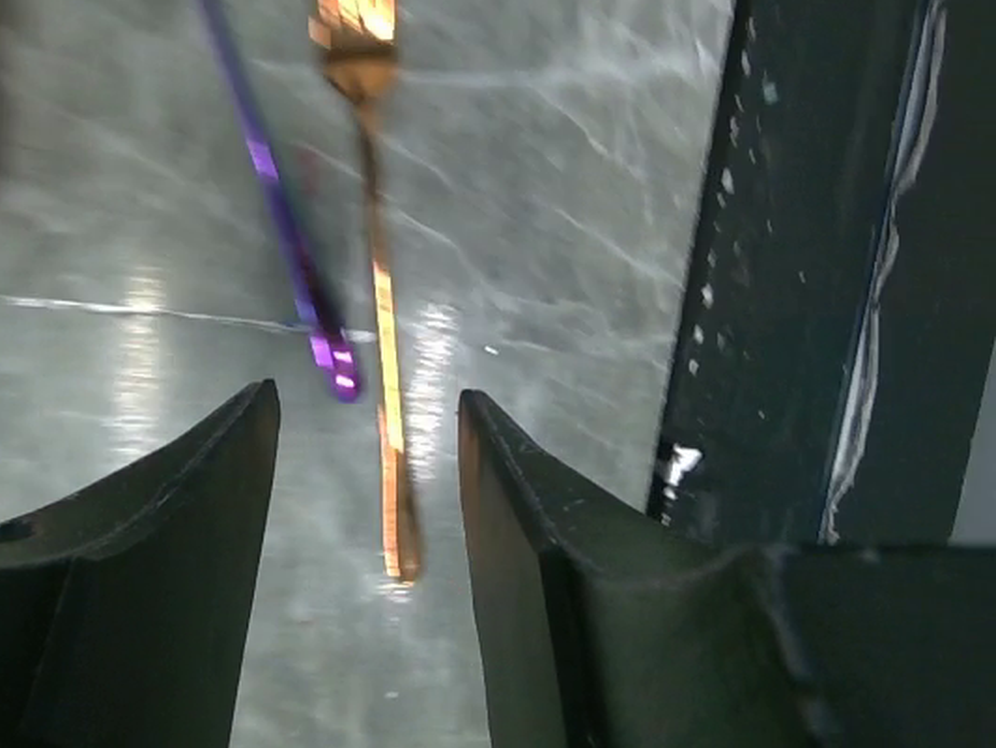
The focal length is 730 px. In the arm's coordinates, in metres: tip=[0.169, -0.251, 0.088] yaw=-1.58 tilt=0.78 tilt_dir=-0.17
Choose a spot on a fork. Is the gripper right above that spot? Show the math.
Fork: pixel (354, 15)
Going straight down, the gripper lands at: (340, 345)
Error right in the image ≈ 0.004 m
Error up in the image ≈ 0.099 m
Image right, in the arm's axes = (cos(yaw), sin(yaw)) = (cos(-1.58), sin(-1.58)) = (-0.009, -1.000)
Image up, in the arm's axes = (-sin(yaw), cos(yaw)) = (1.000, -0.009)
Move = error right * image right + error up * image up = 0.004 * (-0.009, -1.000) + 0.099 * (1.000, -0.009) = (0.099, -0.005) m
Goal = tip + move = (0.169, -0.251) + (0.099, -0.005) = (0.268, -0.256) m
Length of the move = sqrt(0.099^2 + (-0.005)^2) = 0.099 m
Lined up (within 0.02 m)? 0.099 >= 0.02, so no
